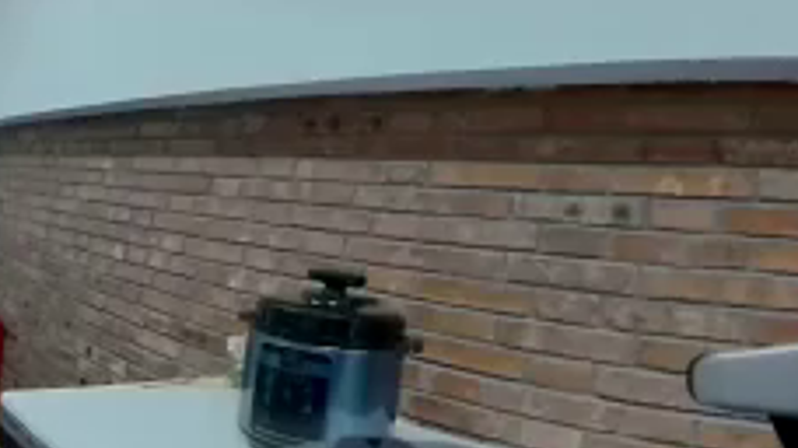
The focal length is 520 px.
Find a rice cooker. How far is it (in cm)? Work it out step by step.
Position in the image: (323, 358)
Endpoints: (247, 356), (401, 368)
Size in the image = √((401 − 247)² + (368 − 356)²) = 154 px
Real size ≈ 22.6 cm
Distance = focal length × real size ÷ size in the image = 520 × 22.6 ÷ 154 = 76.3 cm
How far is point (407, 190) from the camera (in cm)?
111.6
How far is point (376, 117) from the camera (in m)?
1.202
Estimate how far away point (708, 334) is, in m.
0.763
